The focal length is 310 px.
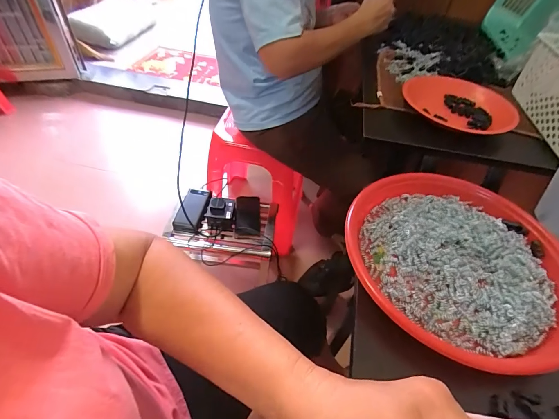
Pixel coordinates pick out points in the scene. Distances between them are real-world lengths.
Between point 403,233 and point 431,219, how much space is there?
1.79 inches

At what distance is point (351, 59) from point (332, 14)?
228mm

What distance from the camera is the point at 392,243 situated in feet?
1.171

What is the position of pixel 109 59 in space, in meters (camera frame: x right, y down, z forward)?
(-1.235, -1.084, 2.276)

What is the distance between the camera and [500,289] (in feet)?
1.051

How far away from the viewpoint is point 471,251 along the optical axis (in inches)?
13.93

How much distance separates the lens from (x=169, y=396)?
377mm

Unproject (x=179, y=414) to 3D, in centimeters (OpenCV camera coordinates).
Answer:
(-11.9, 24.3, 37.2)

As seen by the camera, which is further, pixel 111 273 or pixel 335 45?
pixel 335 45

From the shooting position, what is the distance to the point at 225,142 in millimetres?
956

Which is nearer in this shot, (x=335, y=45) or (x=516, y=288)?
(x=516, y=288)

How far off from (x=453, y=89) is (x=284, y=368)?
25.15 inches

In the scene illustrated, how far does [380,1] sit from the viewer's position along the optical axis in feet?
2.383

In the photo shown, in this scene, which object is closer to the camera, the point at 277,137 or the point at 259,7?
the point at 259,7

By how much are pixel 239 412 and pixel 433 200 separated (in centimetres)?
40.7

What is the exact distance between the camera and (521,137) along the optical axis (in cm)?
56.8

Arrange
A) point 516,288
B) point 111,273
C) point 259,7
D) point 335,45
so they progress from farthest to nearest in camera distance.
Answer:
1. point 335,45
2. point 259,7
3. point 516,288
4. point 111,273

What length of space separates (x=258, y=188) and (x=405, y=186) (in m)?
1.258

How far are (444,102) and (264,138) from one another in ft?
1.494

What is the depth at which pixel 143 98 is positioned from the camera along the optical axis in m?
1.879

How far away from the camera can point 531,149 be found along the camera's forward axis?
568 millimetres

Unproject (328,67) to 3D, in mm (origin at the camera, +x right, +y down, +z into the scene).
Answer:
(170, -490, 1085)

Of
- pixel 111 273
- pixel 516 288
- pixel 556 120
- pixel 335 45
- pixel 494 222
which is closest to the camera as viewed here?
pixel 111 273
